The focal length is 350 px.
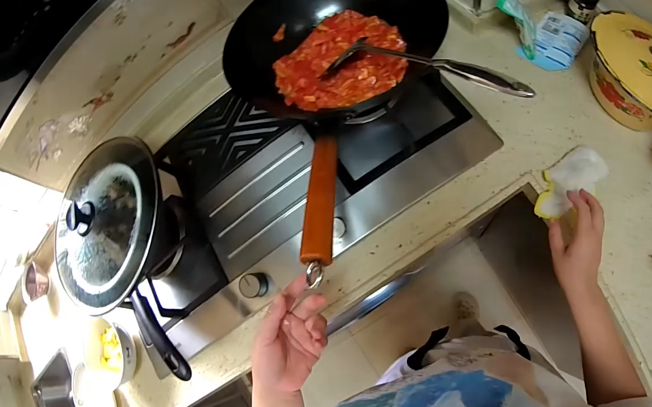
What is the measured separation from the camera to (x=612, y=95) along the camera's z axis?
41.6 centimetres

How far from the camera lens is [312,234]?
32.6 cm

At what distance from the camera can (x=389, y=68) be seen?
1.668 feet

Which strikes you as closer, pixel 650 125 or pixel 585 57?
pixel 650 125

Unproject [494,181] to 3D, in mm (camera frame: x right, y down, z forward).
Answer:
(264, -41, 499)

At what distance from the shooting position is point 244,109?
66.2 centimetres

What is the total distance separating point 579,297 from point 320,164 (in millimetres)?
354

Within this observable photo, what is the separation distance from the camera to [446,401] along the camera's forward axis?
0.24m

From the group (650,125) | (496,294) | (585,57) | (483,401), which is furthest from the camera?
(496,294)

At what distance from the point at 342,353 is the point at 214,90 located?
3.048 feet

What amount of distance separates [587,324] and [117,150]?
0.79 metres

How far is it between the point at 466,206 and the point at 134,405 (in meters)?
0.78

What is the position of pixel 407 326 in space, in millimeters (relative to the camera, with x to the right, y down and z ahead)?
(294, 448, 1180)

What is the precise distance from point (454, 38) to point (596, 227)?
1.435 feet

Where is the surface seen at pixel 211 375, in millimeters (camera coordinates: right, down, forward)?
(-217, 299, 542)

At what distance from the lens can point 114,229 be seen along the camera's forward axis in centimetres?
49.8

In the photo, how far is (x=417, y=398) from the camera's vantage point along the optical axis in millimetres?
265

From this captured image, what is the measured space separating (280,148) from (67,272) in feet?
1.50

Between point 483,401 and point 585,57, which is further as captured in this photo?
point 585,57

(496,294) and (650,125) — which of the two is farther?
(496,294)

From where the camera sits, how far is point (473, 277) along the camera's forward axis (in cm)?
124.2

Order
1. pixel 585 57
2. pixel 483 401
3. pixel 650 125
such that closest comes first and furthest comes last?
pixel 483 401 → pixel 650 125 → pixel 585 57

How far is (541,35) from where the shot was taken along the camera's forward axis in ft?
1.81
